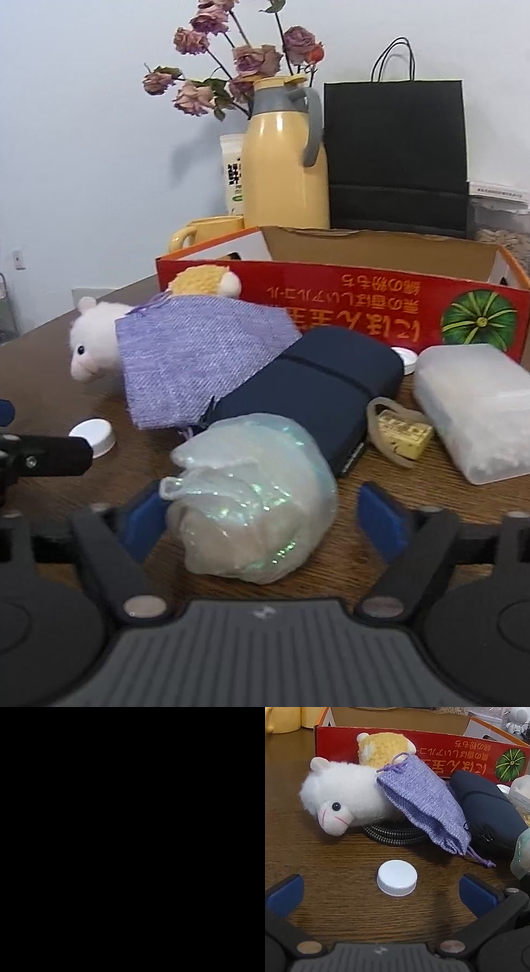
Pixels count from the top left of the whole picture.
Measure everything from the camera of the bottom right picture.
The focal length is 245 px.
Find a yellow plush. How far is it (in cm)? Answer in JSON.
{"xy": [383, 748], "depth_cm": 23.3}
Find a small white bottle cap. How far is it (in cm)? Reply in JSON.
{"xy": [397, 879], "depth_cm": 17.0}
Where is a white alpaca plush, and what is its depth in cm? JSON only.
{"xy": [338, 800], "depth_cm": 18.7}
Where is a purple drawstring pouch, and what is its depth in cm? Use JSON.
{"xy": [423, 804], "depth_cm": 18.3}
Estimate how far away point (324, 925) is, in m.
0.14
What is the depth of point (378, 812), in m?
0.20
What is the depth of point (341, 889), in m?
0.17
